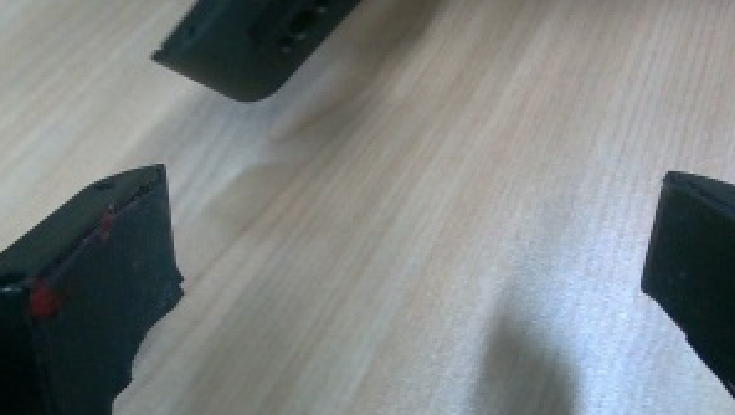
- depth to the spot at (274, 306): 11.7 cm.
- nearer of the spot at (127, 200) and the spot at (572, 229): The spot at (127, 200).
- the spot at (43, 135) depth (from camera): 13.3 cm.
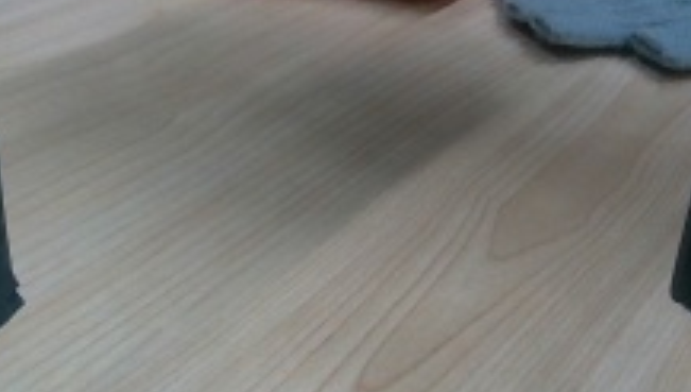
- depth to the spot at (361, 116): 26.4 cm.
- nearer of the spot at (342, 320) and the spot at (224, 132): The spot at (342, 320).
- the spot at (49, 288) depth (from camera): 18.6 cm.
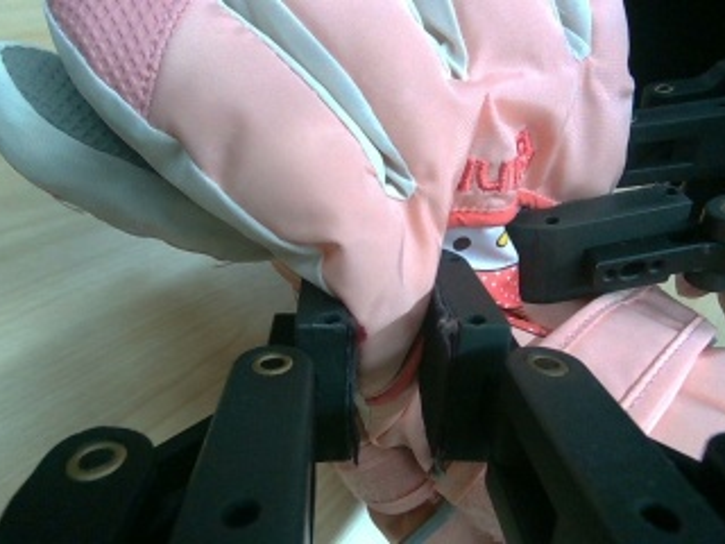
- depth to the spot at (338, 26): 7.1 cm.
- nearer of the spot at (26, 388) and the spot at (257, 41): The spot at (257, 41).
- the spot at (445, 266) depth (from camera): 9.7 cm.
